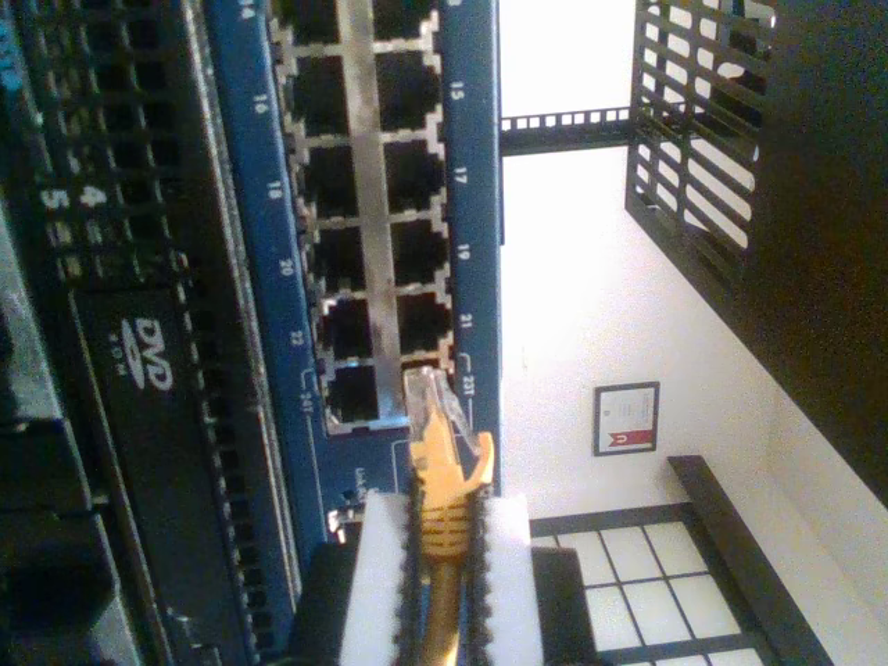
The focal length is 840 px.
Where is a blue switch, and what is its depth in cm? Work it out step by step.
Position in the image: (473, 210)
Opposite edges: (254, 286), (499, 252)
Size in pixels = √((499 - 254)² + (286 - 252)²) = 247 px
Real size ≈ 4.3 cm
Depth = focal length · real size / size in pixels = 840 · 4.3 / 247 = 14.6 cm
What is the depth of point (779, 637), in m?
3.339
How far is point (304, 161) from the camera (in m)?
0.138
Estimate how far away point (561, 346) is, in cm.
346.1
